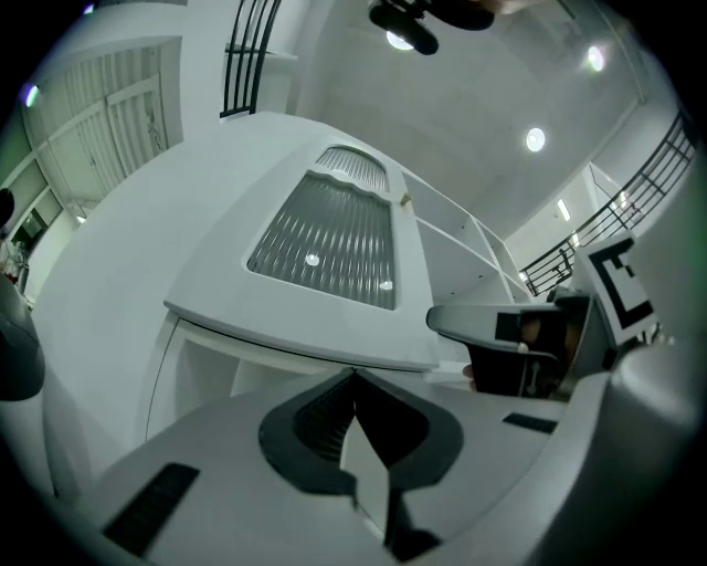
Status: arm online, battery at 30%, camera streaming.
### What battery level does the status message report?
30%

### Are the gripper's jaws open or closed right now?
Slightly open

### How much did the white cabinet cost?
Can't tell from the photo

### Which is further off, the door at pixel (x=326, y=227) or the spot at (x=487, y=177)? Answer in JSON.
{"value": "spot at (x=487, y=177)"}

### How far does the spot at (x=351, y=218) lie from the point of view of this shot? Give it in mm. Answer in JSON.
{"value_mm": 254}

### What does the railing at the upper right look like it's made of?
It looks like it's made of dark metal bars.

